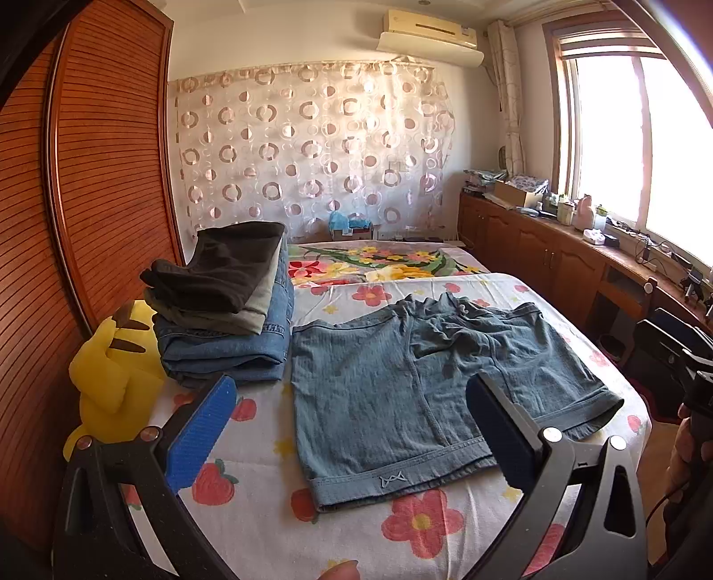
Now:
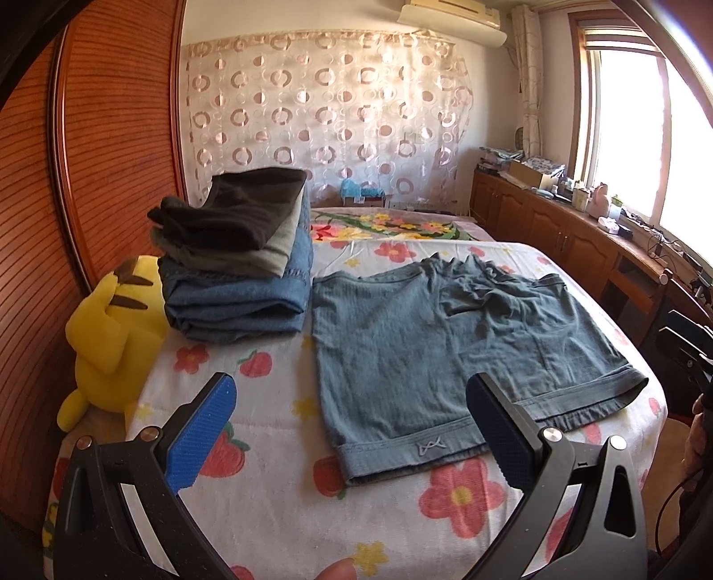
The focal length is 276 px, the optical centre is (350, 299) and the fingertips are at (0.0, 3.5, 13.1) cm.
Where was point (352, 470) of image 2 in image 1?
[321, 500]
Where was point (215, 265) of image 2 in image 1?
[202, 324]
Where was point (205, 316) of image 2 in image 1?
[196, 369]
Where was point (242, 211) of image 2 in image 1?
[222, 275]
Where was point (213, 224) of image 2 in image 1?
[197, 289]
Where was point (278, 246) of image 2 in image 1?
[255, 306]
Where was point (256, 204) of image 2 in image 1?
[235, 265]
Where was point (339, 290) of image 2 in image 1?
[316, 339]
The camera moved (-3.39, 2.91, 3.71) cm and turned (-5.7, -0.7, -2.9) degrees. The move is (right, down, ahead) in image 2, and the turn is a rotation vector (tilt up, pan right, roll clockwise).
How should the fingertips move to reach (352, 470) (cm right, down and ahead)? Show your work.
Match in image 1: (321, 500)
Lens distortion: too large to triangulate
Estimated depth: about 18.5 cm
Right of the camera: about 0.2 cm
Down from the camera: about 13.3 cm
From the fingertips = (right, down, depth) - fingertips = (0.2, 13.3, 18.5) - (0.0, 3.5, 13.1) = (0.2, 9.8, 5.4) cm
Would closing now pinch that exact spot? no
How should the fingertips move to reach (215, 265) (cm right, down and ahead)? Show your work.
Match in image 1: (202, 324)
Lens distortion: too large to triangulate
Estimated depth: about 28.7 cm
Right of the camera: about -15.5 cm
Down from the camera: about -3.9 cm
From the fingertips = (right, down, depth) - fingertips = (-15.5, -3.9, 28.7) - (0.0, 3.5, 13.1) = (-15.5, -7.4, 15.6) cm
Would closing now pinch that exact spot? no
